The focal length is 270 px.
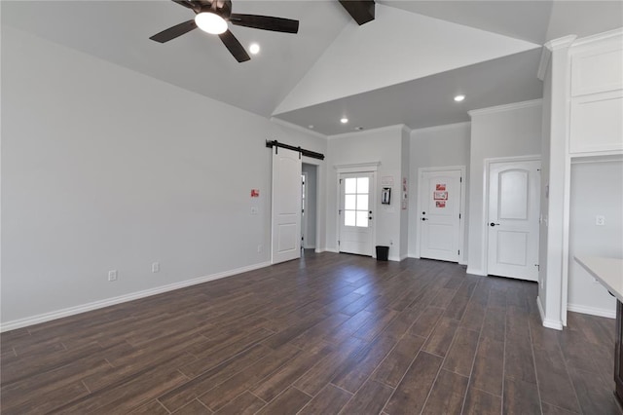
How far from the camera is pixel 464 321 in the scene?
119 inches

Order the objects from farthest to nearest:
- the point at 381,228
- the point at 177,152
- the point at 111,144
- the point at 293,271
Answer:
the point at 381,228 → the point at 293,271 → the point at 177,152 → the point at 111,144

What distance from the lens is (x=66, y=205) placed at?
10.1 feet

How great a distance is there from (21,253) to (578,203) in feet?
21.0

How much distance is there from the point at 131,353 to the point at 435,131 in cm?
651

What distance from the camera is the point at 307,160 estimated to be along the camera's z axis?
6551 mm

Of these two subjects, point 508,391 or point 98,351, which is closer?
point 508,391

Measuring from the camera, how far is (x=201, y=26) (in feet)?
7.64

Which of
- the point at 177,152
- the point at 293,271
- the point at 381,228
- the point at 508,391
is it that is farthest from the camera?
the point at 381,228

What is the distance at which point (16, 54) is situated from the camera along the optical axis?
2756mm

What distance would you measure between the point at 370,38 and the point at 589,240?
13.1ft

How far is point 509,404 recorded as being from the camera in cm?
179

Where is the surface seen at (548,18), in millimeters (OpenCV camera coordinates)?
(2360, -1885, 2658)

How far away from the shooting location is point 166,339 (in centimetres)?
261

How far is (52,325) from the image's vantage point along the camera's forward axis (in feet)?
9.41

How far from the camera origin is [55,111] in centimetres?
300

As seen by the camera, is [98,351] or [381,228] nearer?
[98,351]

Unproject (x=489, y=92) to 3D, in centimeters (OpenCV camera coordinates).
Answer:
(275, -179, 413)

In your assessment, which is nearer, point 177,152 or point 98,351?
point 98,351

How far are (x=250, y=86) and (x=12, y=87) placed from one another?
2.86 metres

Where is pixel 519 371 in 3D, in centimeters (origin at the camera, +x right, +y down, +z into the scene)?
(166, 131, 213)

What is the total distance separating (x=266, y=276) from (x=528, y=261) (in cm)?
455

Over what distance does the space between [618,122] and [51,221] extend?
6.08m
